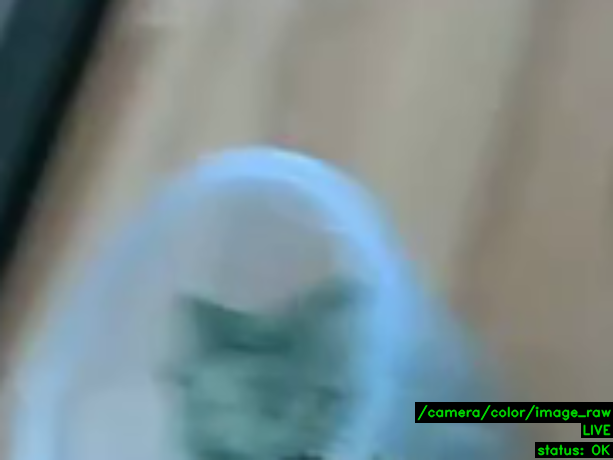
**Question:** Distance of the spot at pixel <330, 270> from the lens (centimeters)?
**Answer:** 23.9 centimetres

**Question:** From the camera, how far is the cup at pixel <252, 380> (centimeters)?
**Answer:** 23.6 centimetres

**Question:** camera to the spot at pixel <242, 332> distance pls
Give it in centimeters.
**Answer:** 24.8 centimetres

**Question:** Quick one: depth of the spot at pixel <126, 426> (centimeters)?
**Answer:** 25.7 centimetres

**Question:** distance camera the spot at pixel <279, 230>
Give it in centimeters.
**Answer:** 23.8 centimetres

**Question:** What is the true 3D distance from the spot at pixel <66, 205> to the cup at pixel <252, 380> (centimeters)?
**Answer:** 22.5 centimetres

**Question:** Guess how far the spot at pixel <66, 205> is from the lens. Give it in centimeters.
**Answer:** 43.7 centimetres

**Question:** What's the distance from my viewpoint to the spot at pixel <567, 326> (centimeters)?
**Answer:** 26.2 centimetres

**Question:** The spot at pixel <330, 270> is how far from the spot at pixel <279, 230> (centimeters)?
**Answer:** 1.5 centimetres

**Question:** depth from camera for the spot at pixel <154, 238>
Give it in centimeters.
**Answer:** 24.6 centimetres

